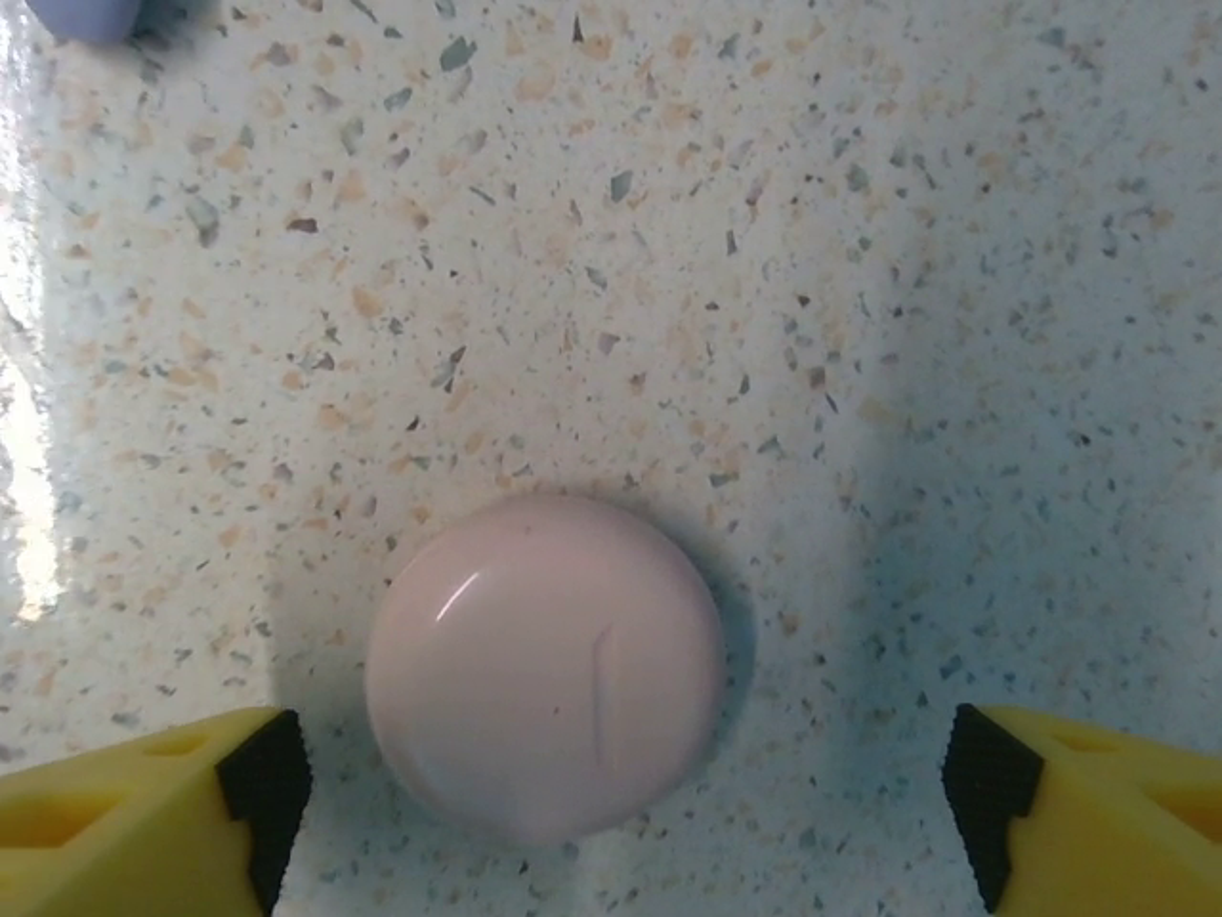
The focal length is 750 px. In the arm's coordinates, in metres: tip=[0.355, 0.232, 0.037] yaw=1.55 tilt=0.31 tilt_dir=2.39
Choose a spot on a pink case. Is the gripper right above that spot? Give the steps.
Pink case: pixel (545, 669)
Going straight down, the gripper lands at: (613, 714)
Offset right in the image: about -0.009 m
Offset up in the image: about 0.008 m
Image right, in the arm's axes = (cos(yaw), sin(yaw)) = (cos(1.55), sin(1.55)) = (0.021, 1.000)
Image up, in the arm's axes = (-sin(yaw), cos(yaw)) = (-1.000, 0.021)
Move = offset right * image right + offset up * image up = -0.009 * (0.021, 1.000) + 0.008 * (-1.000, 0.021) = (-0.008, -0.009) m
Target = tip + move = (0.355, 0.232) + (-0.008, -0.009) = (0.347, 0.223) m
Length of the move = sqrt((-0.008)^2 + (-0.009)^2) = 0.012 m
Lined up (within 0.02 m)? 0.012 < 0.02, so yes
